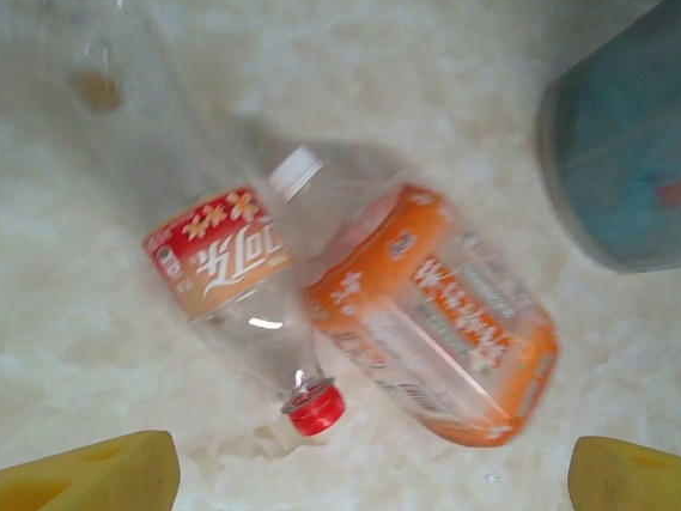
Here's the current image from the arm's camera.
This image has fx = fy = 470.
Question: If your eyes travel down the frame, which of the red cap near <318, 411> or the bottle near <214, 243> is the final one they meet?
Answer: the red cap

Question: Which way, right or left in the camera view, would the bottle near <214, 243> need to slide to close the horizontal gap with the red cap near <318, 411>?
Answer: right

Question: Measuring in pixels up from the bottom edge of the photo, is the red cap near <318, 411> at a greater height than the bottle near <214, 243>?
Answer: no

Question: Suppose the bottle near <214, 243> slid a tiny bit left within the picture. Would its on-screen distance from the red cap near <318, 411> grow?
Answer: yes

